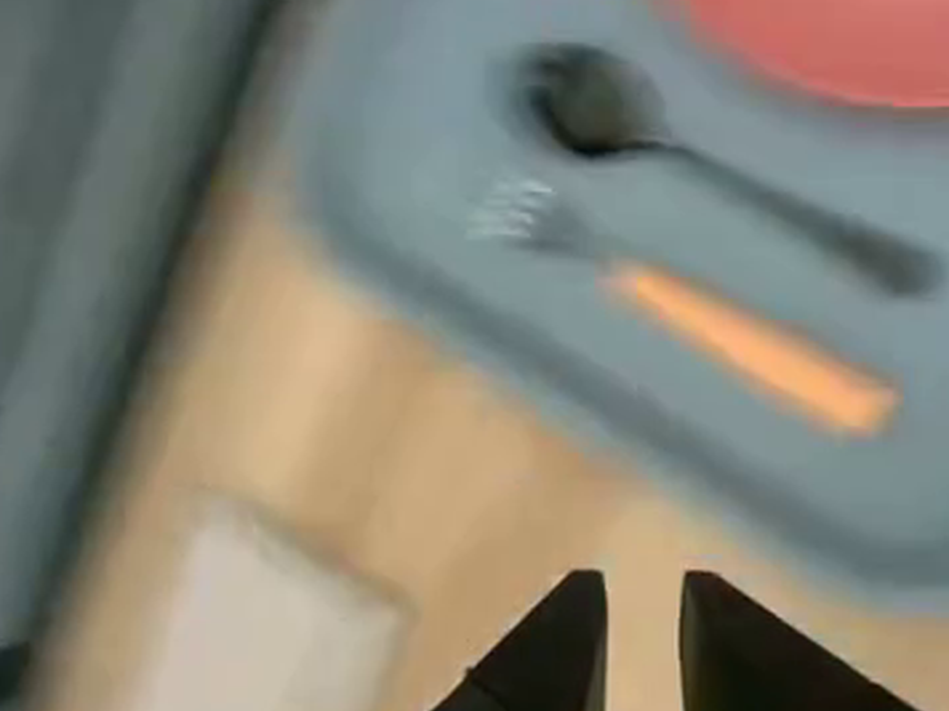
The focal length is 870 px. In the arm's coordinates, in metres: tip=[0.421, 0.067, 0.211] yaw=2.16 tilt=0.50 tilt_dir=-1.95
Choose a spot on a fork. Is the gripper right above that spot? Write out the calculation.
Fork: at (750, 352)
Spot straight below the gripper: (764, 551)
Error right in the image ≈ -0.004 m
Error up in the image ≈ 0.072 m
Image right, in the arm's axes = (cos(yaw), sin(yaw)) = (cos(2.16), sin(2.16)) = (-0.556, 0.831)
Image up, in the arm's axes = (-sin(yaw), cos(yaw)) = (-0.831, -0.556)
Move = error right × image right + error up × image up = -0.004 × (-0.556, 0.831) + 0.072 × (-0.831, -0.556) = (-0.058, -0.043) m
Target = tip + move = (0.421, 0.067) + (-0.058, -0.043) = (0.363, 0.024) m
Distance to move = √((-0.058)² + (-0.043)²) = 0.072 m
Lined up (within 0.02 m)? 0.072 ≥ 0.02, so no
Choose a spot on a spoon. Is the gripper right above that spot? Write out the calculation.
Spoon: at (726, 177)
Spot straight below the gripper: (764, 551)
Error right in the image ≈ -0.010 m
Error up in the image ≈ 0.138 m
Image right, in the arm's axes = (cos(yaw), sin(yaw)) = (cos(2.16), sin(2.16)) = (-0.556, 0.831)
Image up, in the arm's axes = (-sin(yaw), cos(yaw)) = (-0.831, -0.556)
Move = error right × image right + error up × image up = -0.010 × (-0.556, 0.831) + 0.138 × (-0.831, -0.556) = (-0.109, -0.085) m
Target = tip + move = (0.421, 0.067) + (-0.109, -0.085) = (0.312, -0.018) m
Distance to move = √((-0.109)² + (-0.085)²) = 0.138 m
Lined up (within 0.02 m)? 0.138 ≥ 0.02, so no
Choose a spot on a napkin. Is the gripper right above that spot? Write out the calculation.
Napkin: at (257, 632)
Spot straight below the gripper: (764, 551)
Error right in the image ≈ -0.231 m
Error up in the image ≈ -0.040 m
Image right, in the arm's axes = (cos(yaw), sin(yaw)) = (cos(2.16), sin(2.16)) = (-0.556, 0.831)
Image up, in the arm's axes = (-sin(yaw), cos(yaw)) = (-0.831, -0.556)
Move = error right × image right + error up × image up = -0.231 × (-0.556, 0.831) + (-0.040) × (-0.831, -0.556) = (0.162, -0.170) m
Target = tip + move = (0.421, 0.067) + (0.162, -0.170) = (0.583, -0.103) m
Distance to move = √(0.162² + (-0.170)²) = 0.235 m
Lined up (within 0.02 m)? 0.235 ≥ 0.02, so no
